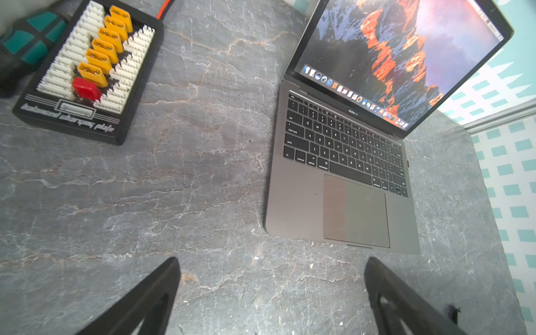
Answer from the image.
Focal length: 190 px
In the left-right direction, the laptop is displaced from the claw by 174mm right.
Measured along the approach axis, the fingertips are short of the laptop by 260mm.
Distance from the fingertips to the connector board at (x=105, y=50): 228mm.
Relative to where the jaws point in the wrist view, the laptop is 93mm up.
